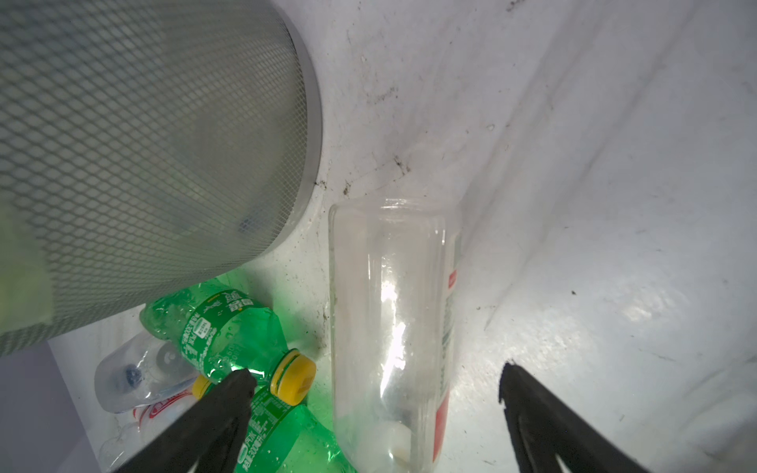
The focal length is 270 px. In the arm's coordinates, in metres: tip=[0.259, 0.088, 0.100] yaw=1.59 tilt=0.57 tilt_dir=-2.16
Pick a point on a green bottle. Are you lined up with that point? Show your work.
Green bottle: pixel (224, 330)
Where the gripper would land: (438, 297)
Error right in the picture ~ -0.141 m
Error up in the picture ~ -0.032 m
Picture right, in the arm's axes = (cos(yaw), sin(yaw)) = (cos(1.59), sin(1.59)) = (-0.019, 1.000)
Picture up, in the arm's axes = (-sin(yaw), cos(yaw)) = (-1.000, -0.019)
Move = error right * picture right + error up * picture up = -0.141 * (-0.019, 1.000) + (-0.032) * (-1.000, -0.019) = (0.035, -0.140) m
Goal = tip + move = (0.259, 0.088) + (0.035, -0.140) = (0.294, -0.052) m
Distance to move = sqrt(0.035**2 + (-0.140)**2) = 0.144 m
Lined up (within 0.02 m)? 0.144 >= 0.02, so no
